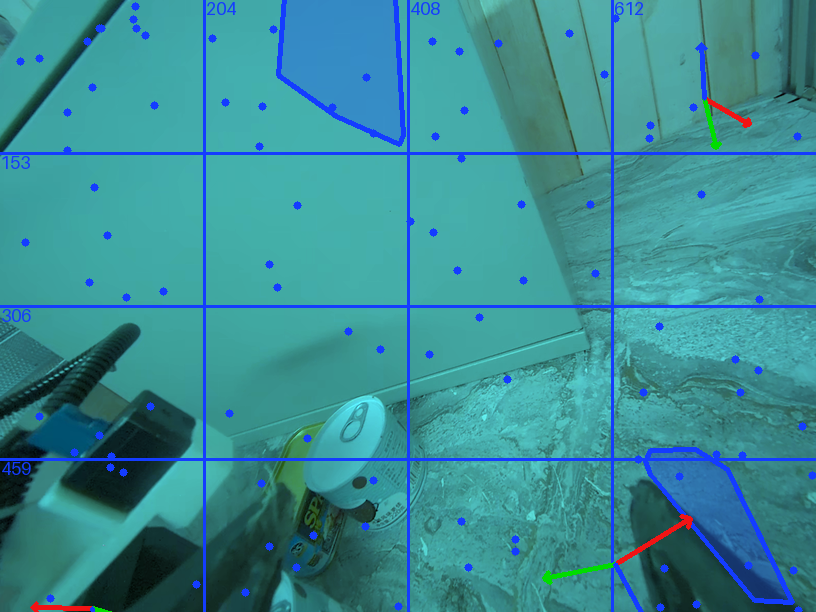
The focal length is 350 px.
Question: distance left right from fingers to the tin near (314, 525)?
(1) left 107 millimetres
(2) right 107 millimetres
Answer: (1)

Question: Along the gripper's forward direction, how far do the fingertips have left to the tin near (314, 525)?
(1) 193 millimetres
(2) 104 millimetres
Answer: (2)

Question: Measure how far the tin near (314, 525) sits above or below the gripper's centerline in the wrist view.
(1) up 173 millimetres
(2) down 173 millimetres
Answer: (2)

